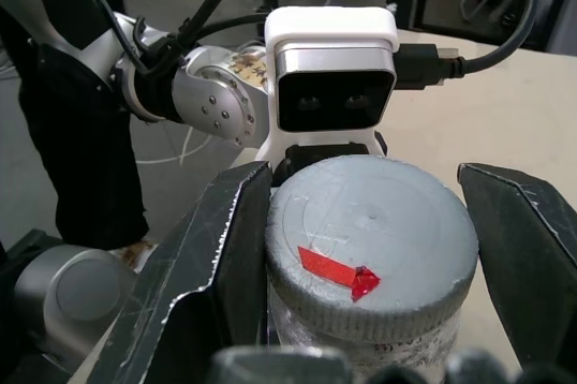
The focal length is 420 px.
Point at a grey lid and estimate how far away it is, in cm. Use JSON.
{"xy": [369, 211], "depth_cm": 8.9}
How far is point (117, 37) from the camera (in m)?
0.303
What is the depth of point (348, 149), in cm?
18.7
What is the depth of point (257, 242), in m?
0.080
